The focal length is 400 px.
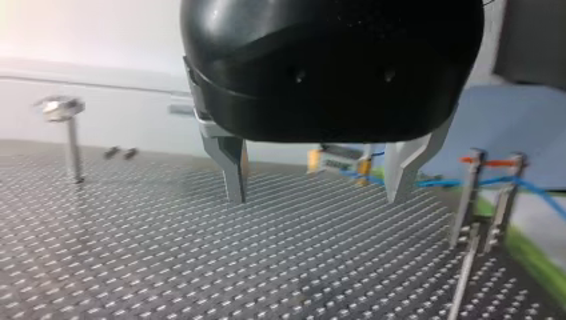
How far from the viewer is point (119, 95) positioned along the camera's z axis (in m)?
1.101

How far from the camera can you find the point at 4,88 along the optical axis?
3.550 feet

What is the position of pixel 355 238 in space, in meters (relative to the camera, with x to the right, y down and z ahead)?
(0.080, 0.077, 0.475)

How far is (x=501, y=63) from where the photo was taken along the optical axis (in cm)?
128.1

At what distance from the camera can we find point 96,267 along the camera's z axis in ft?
1.207

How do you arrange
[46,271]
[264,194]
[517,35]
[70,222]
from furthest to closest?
[517,35] > [264,194] > [70,222] > [46,271]

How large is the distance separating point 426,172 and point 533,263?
1.107ft

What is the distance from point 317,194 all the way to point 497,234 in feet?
1.174

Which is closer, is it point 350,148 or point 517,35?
point 350,148

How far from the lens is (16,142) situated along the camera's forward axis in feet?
2.183

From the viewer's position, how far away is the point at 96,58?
4.211 feet

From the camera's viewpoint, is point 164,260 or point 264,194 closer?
point 164,260

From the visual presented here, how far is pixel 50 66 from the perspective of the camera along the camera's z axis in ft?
4.016

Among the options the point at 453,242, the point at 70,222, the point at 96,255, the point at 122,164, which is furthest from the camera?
the point at 122,164

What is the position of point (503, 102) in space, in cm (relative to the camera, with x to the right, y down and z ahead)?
(55.8, -18.3, 105.0)

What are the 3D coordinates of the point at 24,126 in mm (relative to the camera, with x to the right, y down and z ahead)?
(-725, -129, 1122)

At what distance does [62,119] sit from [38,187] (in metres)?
0.107

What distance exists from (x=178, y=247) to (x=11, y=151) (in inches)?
15.30

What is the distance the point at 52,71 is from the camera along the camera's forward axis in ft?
3.741

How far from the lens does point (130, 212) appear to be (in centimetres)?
47.7

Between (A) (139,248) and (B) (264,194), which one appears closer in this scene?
(A) (139,248)

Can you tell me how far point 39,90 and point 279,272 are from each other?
100.7cm

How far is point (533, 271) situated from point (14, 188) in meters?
0.615
